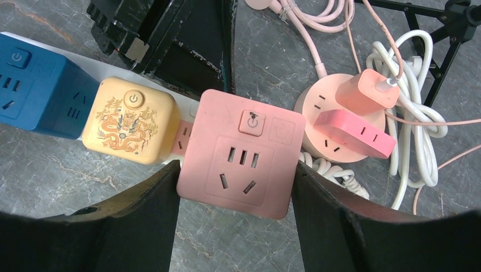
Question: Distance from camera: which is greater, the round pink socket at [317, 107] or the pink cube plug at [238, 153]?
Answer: The round pink socket.

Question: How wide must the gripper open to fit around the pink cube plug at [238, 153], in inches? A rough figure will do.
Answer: 2 in.

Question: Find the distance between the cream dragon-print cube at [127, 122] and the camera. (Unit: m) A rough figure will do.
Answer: 0.18 m.

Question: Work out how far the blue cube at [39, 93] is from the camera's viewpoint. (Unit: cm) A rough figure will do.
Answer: 17 cm.

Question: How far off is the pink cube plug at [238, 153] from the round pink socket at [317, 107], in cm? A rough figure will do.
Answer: 17 cm.

